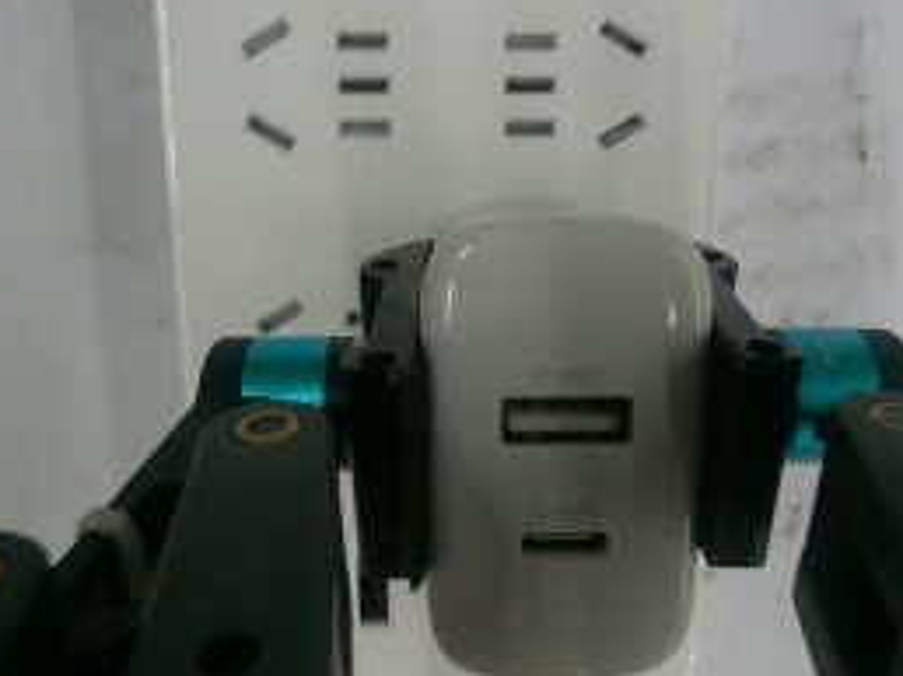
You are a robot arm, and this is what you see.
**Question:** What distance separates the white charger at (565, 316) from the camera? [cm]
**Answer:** 8.8 centimeters

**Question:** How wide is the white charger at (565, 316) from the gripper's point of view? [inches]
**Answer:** 1.3 inches

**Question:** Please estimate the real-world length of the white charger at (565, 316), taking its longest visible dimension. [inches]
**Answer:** 2.3 inches

